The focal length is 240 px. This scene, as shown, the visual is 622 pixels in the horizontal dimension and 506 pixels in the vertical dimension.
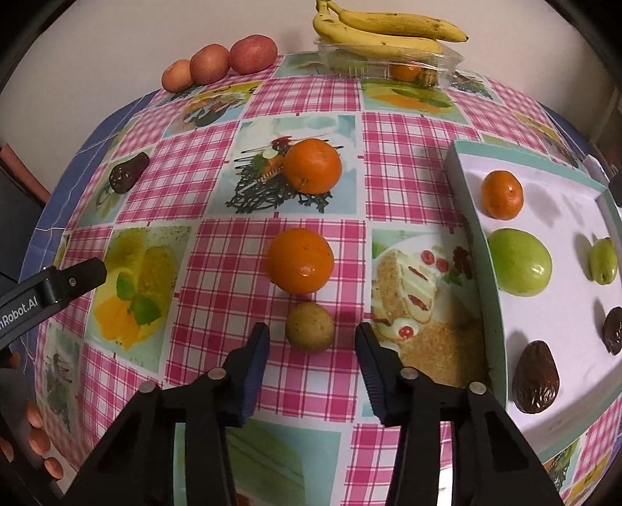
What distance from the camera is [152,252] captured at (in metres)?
0.169

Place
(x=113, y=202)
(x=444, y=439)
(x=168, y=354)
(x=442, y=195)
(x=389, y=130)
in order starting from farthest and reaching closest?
(x=113, y=202), (x=389, y=130), (x=442, y=195), (x=168, y=354), (x=444, y=439)

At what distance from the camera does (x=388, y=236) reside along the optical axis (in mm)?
149

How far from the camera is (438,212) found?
5.95 inches

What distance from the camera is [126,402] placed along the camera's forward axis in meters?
0.121

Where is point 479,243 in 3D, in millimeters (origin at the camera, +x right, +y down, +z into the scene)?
(100, -14, 114)

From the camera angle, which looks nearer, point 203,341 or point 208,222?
point 203,341

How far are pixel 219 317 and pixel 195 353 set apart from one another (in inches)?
1.16

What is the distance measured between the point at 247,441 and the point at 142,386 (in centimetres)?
8.1

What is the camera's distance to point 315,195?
0.552 ft

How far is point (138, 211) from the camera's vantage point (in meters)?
0.191

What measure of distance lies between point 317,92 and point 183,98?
0.806ft

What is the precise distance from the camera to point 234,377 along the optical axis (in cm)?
7.5

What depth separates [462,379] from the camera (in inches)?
4.30

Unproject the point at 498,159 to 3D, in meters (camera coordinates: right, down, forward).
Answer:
(0.163, -0.093, 0.141)

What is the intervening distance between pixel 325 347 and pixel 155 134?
0.344 m

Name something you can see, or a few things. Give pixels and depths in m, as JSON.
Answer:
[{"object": "small tan-brown fruit", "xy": [310, 328], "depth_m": 0.112}, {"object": "white tray", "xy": [466, 202], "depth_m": 0.127}, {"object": "table", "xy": [271, 202], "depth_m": 0.170}]
